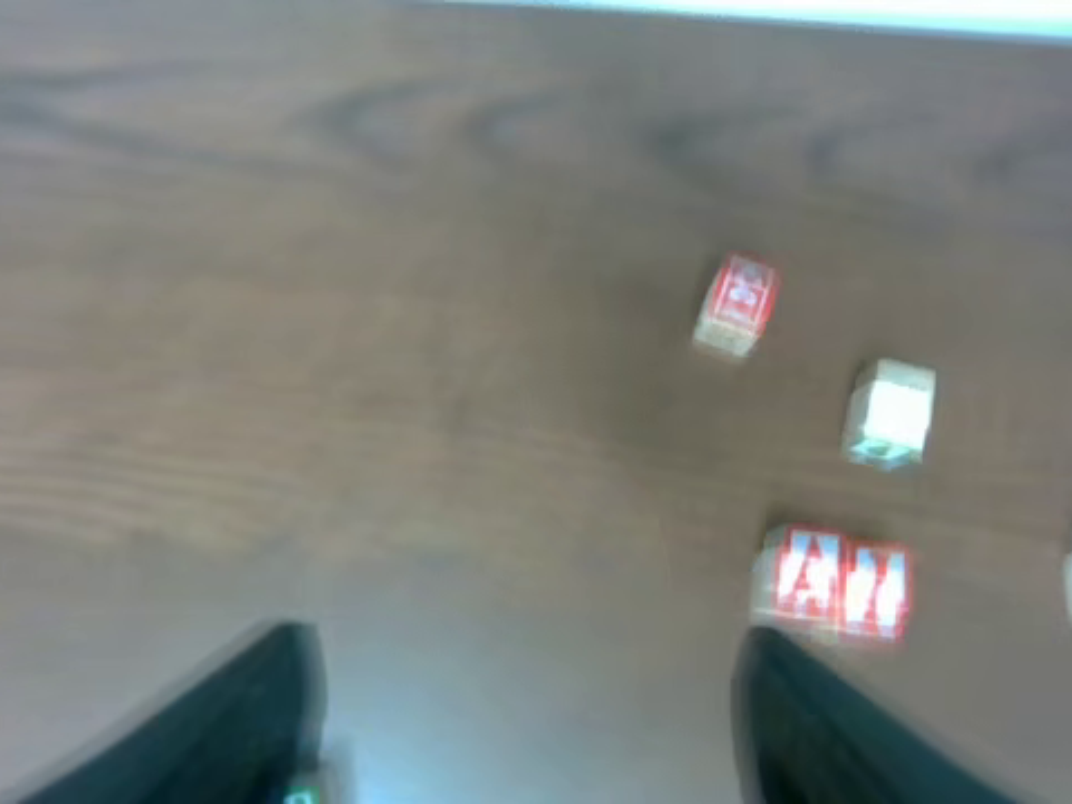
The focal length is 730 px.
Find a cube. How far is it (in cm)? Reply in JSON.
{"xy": [889, 405], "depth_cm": 35.5}
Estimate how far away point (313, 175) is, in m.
0.418
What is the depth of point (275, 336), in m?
0.391
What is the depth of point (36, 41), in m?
0.441
